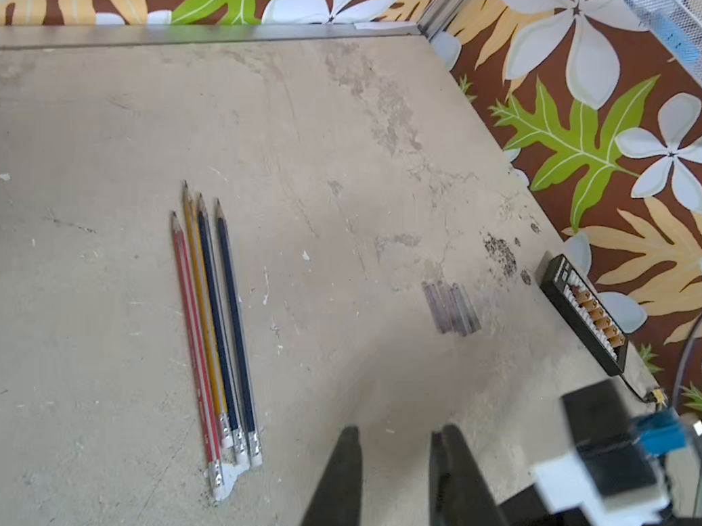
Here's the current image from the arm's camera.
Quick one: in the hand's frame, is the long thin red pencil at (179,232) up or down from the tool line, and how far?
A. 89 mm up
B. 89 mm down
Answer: B. 89 mm down
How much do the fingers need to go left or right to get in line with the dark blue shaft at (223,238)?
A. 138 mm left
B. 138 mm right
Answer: A. 138 mm left
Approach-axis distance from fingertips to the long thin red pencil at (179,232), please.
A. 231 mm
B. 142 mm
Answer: A. 231 mm
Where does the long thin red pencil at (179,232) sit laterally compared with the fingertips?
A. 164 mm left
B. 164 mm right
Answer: A. 164 mm left
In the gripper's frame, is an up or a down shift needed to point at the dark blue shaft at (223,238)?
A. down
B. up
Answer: A. down
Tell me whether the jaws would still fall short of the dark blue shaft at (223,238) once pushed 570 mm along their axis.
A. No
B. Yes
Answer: A. No
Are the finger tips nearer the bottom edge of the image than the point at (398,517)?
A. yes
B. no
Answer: B. no
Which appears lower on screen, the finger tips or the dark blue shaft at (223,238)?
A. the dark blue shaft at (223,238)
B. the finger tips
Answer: B. the finger tips
